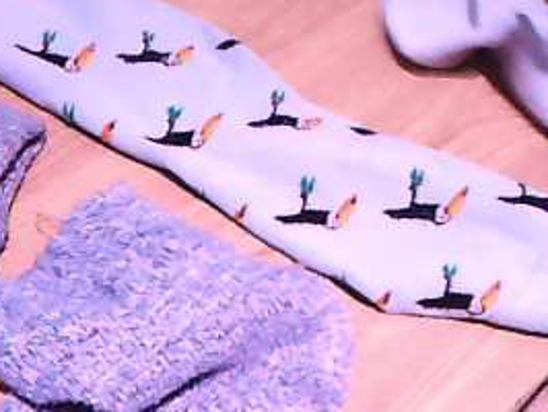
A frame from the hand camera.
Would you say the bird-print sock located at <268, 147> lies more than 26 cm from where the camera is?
yes
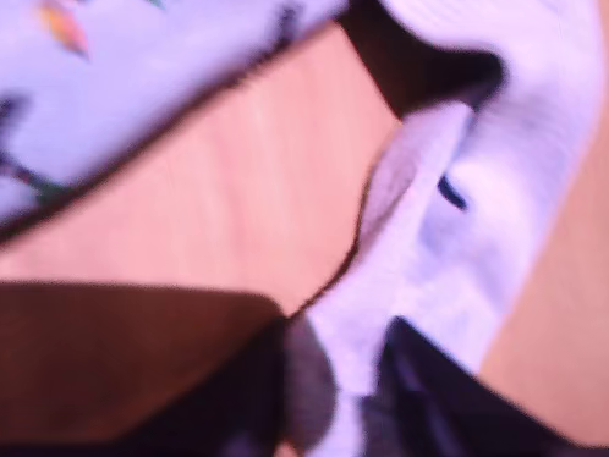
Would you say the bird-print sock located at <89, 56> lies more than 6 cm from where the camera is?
yes
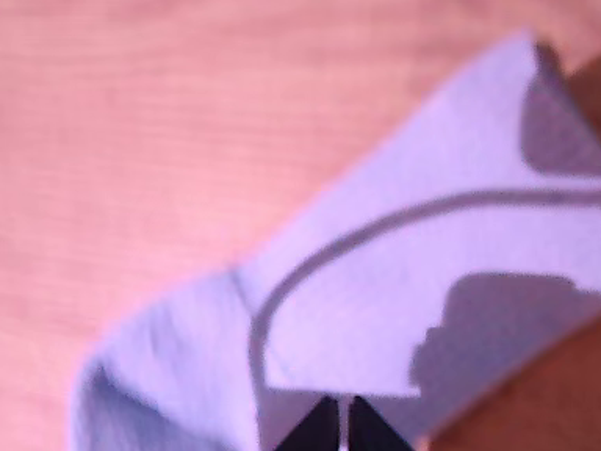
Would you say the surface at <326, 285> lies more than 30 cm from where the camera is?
no
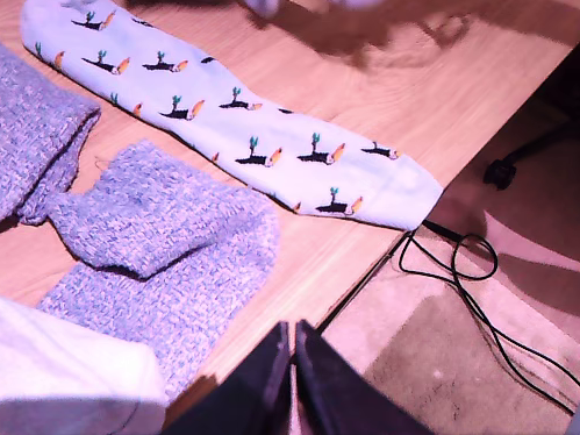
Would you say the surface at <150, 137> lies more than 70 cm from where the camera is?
no
